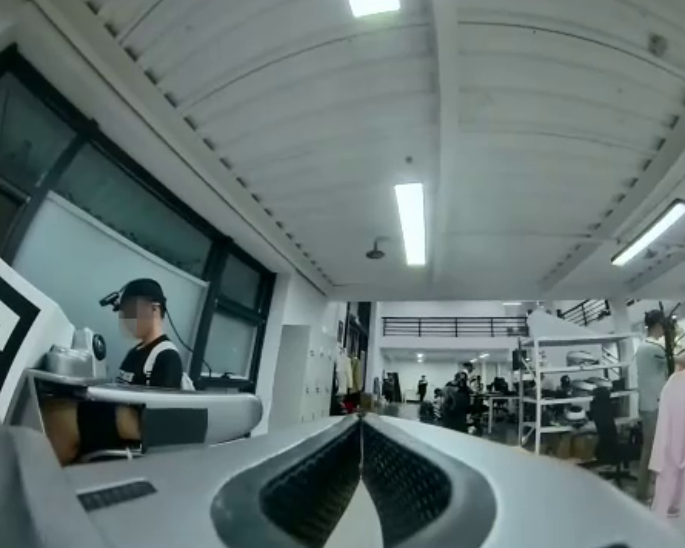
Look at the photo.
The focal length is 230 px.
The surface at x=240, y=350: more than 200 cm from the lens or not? yes
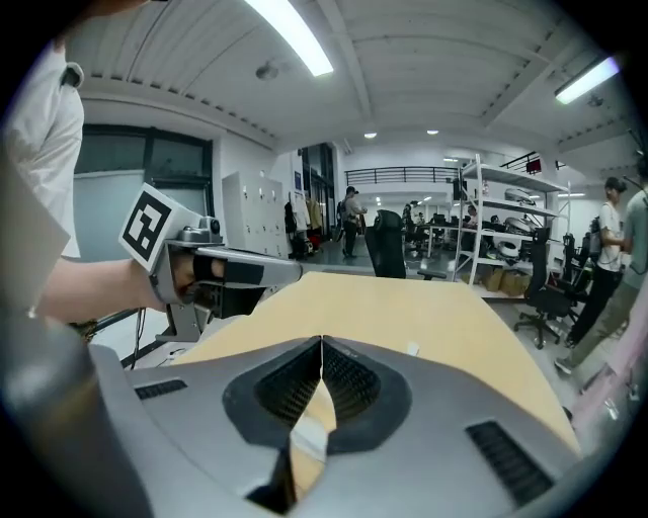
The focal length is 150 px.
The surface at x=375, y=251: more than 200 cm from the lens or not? no
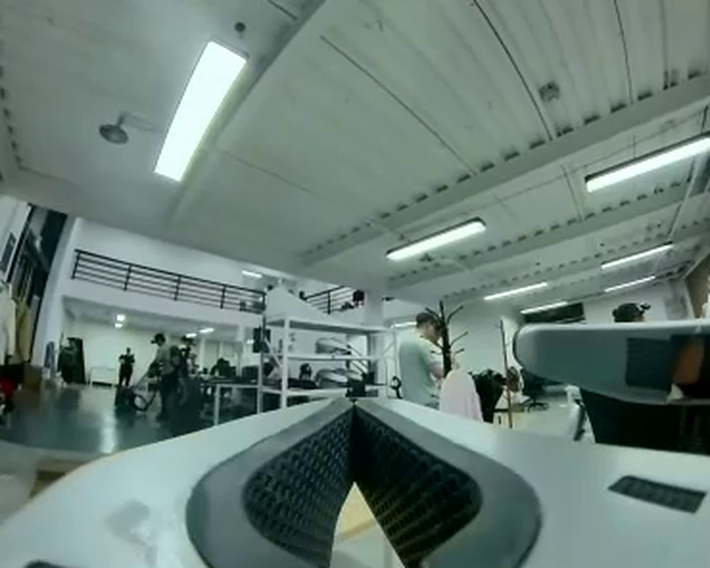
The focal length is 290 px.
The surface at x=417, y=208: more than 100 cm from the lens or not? yes
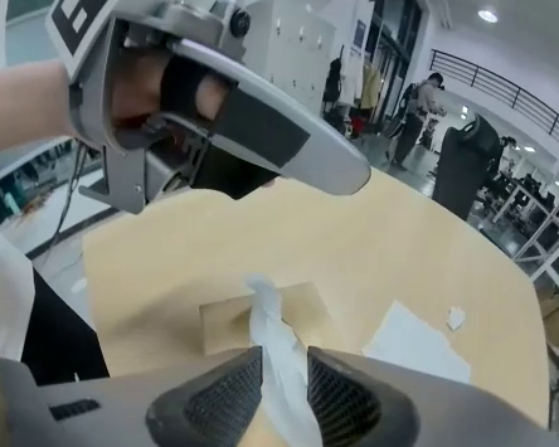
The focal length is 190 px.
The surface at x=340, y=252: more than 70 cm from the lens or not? no
